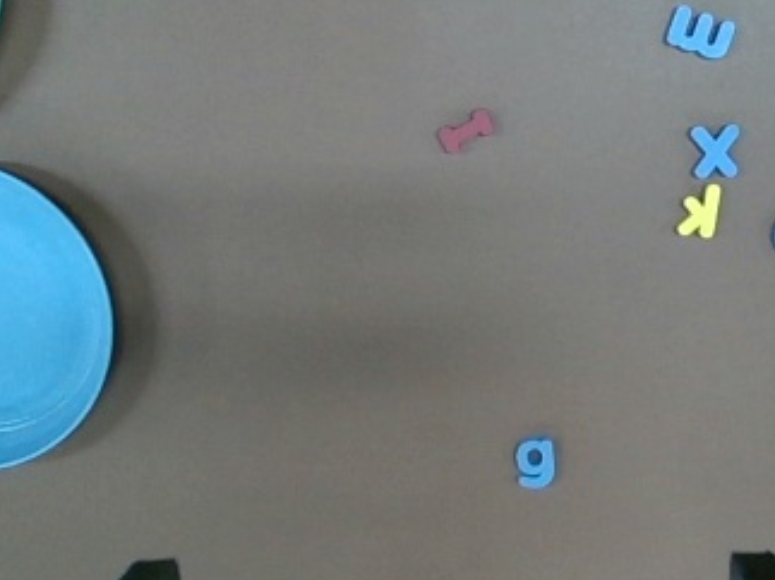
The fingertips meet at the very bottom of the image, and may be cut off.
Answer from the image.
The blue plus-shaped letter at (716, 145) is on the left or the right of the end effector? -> right
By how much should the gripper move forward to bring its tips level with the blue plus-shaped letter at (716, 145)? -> 406 mm
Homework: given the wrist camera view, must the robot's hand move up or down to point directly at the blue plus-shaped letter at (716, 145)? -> up
